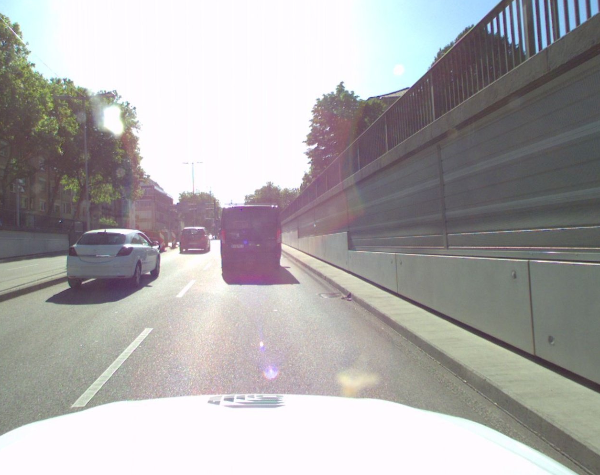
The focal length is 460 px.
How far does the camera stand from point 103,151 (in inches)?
1844

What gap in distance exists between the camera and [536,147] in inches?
185

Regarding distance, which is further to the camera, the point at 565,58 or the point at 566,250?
the point at 566,250

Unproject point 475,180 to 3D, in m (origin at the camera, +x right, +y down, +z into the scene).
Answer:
(2.05, -0.68, 5.87)

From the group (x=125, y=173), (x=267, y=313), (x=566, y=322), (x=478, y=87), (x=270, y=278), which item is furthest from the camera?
(x=125, y=173)

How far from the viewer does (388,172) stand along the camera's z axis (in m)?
9.06

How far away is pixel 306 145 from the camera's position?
49.7 metres

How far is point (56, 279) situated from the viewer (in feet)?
37.0

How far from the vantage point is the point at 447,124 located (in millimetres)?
6193

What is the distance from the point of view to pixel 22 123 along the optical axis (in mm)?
31466

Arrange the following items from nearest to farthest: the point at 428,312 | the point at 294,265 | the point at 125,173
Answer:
the point at 428,312, the point at 294,265, the point at 125,173

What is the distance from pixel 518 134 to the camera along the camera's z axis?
4.96m

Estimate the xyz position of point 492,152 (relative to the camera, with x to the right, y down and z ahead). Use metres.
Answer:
(2.09, -0.95, 5.49)

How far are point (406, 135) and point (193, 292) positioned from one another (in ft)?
18.1

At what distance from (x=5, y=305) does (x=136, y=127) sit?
5635 cm

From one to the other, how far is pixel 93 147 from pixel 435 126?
47.0 metres

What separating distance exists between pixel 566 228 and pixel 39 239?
105ft

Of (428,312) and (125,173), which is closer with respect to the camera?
(428,312)

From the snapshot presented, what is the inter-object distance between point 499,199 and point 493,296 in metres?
1.05

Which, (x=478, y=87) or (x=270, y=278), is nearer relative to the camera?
(x=478, y=87)

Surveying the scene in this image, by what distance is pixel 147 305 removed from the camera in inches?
335

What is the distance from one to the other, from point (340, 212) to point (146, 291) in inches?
239

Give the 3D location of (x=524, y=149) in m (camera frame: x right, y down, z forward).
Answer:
(2.16, -0.87, 4.89)
